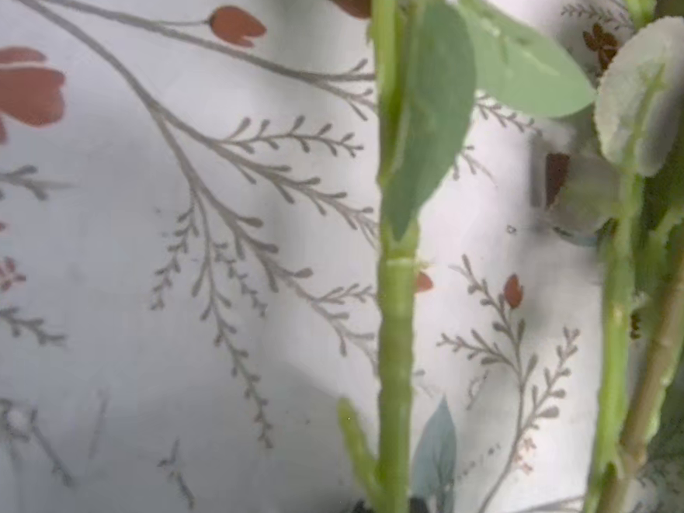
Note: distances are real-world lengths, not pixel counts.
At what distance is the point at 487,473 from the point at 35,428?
0.281ft

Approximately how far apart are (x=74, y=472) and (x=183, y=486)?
17mm

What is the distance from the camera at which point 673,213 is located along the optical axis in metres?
0.105

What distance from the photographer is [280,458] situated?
0.099m

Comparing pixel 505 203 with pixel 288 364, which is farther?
pixel 505 203

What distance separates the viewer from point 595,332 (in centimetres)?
13.1

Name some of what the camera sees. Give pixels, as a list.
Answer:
- thin green stem (394, 345)

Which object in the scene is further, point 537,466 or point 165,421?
point 537,466

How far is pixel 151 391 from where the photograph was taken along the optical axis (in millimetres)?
93

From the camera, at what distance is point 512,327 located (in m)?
0.122

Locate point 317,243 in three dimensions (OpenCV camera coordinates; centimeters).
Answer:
(-0.5, -0.3, 10.8)

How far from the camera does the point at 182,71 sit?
0.342 ft

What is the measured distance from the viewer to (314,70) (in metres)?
0.114

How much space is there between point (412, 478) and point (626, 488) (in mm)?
40

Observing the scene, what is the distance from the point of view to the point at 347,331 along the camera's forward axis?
0.107 m

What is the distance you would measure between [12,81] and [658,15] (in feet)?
0.473

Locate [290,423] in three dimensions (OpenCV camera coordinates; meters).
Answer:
(-0.009, 0.029, 0.101)
